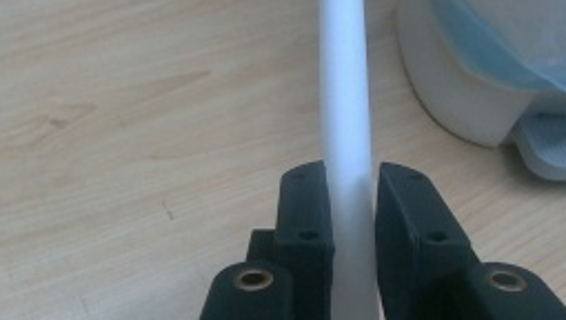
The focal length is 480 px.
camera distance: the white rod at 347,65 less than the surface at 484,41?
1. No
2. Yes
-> 2.
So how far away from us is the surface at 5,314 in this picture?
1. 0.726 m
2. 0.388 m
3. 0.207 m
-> 3.
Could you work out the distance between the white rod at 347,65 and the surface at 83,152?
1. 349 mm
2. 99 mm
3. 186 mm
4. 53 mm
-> 3.
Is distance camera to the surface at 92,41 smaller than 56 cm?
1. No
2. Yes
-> 2.
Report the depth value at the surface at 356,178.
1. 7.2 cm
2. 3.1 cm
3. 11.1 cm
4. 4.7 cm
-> 3.
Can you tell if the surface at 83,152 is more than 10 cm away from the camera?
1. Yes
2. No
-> 1.
